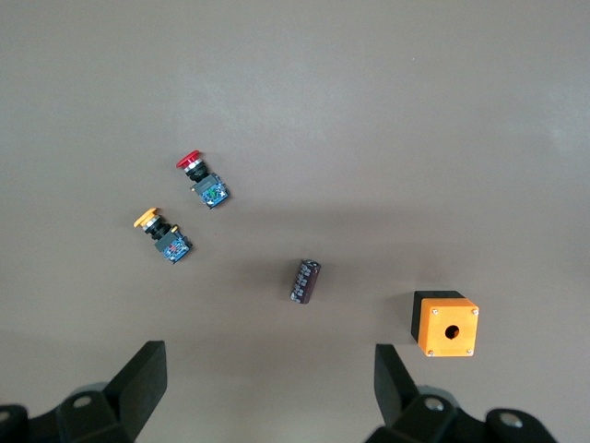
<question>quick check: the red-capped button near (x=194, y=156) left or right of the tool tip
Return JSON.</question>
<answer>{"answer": "left"}</answer>
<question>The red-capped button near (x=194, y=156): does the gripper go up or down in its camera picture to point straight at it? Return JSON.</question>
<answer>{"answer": "up"}</answer>
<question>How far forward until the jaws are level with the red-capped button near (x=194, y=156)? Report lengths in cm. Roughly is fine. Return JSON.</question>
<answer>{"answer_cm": 34}</answer>
